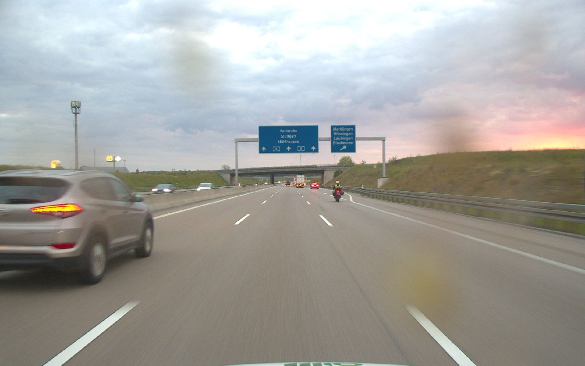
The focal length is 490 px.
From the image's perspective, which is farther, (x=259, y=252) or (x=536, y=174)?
(x=536, y=174)

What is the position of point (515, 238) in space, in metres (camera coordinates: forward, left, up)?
(14.26, -6.31, -1.61)

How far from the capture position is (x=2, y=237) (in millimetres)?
4872

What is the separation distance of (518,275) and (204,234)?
8725 millimetres

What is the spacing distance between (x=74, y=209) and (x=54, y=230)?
2.90 ft

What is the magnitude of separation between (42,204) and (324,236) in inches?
357

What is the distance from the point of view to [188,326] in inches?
205

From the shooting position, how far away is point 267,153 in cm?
7440

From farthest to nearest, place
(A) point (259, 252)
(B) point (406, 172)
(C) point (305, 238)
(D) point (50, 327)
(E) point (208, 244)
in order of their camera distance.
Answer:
(B) point (406, 172) > (C) point (305, 238) > (E) point (208, 244) > (A) point (259, 252) > (D) point (50, 327)

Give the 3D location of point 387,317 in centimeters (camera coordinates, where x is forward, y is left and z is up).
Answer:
(566, -104, -151)

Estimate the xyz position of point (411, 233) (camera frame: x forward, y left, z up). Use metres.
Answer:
(15.13, -3.50, -1.58)

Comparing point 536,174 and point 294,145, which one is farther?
point 294,145

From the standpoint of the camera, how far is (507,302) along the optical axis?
643 cm

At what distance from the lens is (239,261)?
9531 mm

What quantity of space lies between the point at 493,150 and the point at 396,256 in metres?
69.7

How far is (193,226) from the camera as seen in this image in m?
16.7

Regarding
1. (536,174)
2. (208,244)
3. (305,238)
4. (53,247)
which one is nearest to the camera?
(53,247)

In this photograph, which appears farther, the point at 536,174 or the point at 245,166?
the point at 245,166

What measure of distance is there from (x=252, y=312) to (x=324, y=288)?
5.64 feet

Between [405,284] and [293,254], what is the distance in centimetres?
353

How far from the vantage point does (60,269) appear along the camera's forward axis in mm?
6143

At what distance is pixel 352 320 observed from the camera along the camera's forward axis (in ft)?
18.0

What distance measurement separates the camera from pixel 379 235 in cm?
1466
